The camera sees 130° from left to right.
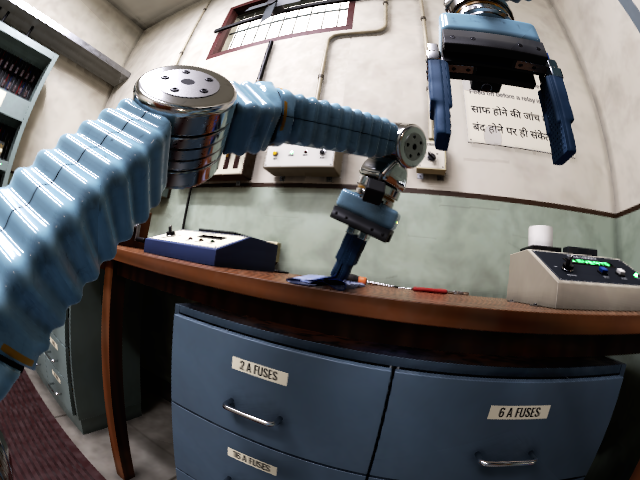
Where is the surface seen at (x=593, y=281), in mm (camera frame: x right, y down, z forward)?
(526, 80, 358)

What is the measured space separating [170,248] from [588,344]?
915mm

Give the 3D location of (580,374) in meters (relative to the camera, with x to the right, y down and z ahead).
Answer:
(0.425, 0.219, 0.282)

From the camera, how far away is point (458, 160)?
957 mm

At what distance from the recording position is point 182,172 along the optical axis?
0.228 m

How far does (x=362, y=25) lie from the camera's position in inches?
46.72

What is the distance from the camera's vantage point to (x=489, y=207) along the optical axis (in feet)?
2.946

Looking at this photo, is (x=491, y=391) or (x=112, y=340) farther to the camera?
(x=112, y=340)

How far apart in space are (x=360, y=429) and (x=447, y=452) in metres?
0.148

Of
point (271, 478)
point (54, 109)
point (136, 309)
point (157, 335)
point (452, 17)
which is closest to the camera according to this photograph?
point (452, 17)

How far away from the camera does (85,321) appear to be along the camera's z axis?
774mm

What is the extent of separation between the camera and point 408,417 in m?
0.352

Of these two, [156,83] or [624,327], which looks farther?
[624,327]

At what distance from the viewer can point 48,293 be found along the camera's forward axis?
103 mm

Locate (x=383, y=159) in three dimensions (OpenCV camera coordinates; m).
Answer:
(0.095, -0.121, 0.405)

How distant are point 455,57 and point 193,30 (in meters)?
2.388

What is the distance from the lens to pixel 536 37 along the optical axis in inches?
5.84

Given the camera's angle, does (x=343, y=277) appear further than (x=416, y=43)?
No

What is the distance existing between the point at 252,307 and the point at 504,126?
3.666 ft

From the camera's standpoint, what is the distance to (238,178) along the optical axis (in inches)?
47.68

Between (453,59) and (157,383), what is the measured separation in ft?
5.755

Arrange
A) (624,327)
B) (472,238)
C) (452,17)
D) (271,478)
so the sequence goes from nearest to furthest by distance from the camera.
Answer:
1. (452,17)
2. (624,327)
3. (271,478)
4. (472,238)

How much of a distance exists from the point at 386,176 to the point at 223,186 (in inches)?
41.61
